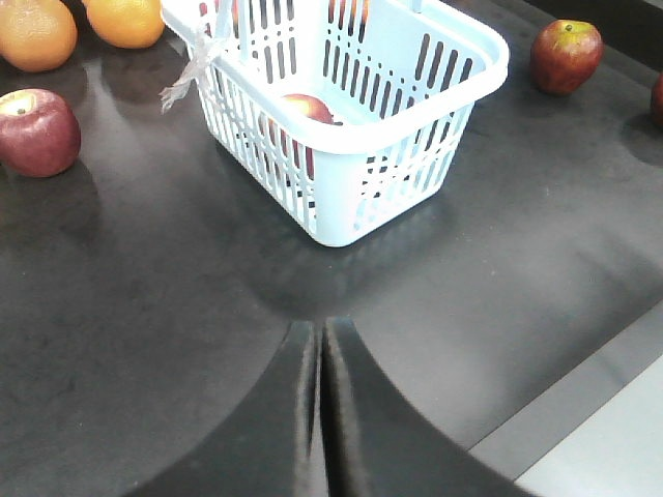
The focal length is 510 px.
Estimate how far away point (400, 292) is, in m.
0.424
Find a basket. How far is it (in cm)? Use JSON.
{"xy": [399, 69], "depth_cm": 49.0}
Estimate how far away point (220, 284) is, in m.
0.427
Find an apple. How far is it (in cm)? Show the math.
Location: (39, 129)
Edge pixels: (40, 89), (40, 176)
Span in pixels = 176 − 89 = 87 px
Real span ≈ 8.2 cm
Depth = focal length × real span ÷ span in pixels = 510 × 8.2 ÷ 87 = 48.1 cm
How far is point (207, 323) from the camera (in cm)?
40.2
